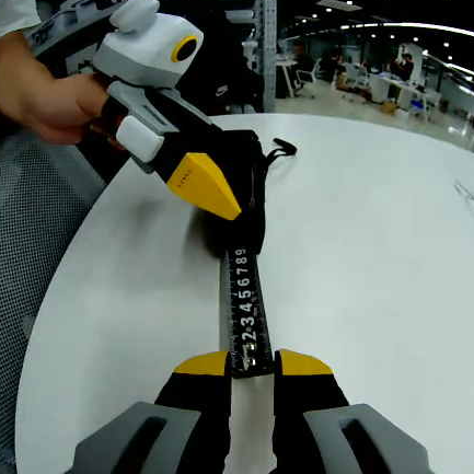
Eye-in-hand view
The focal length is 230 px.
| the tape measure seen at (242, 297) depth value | 13.9 cm. |
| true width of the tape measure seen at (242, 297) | 2.2 cm. |
